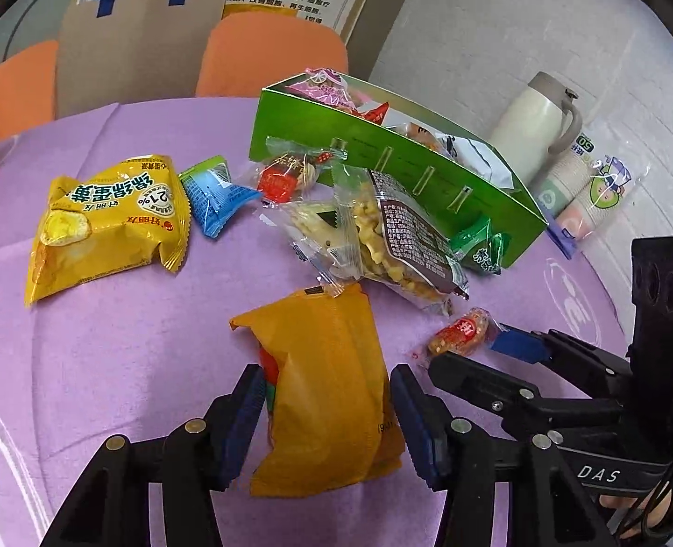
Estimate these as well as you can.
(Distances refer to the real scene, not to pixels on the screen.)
> What distance separates the point at [167, 328] from the point at [263, 137]?
6.7 in
> Depth of the point at [388, 274] from the viewer?
5.7 in
> For this image, determine the depth of the point at [428, 411].
3.2 in
> Am I right that the point at [166, 173] is closer to the camera than the point at [263, 137], or not?
yes
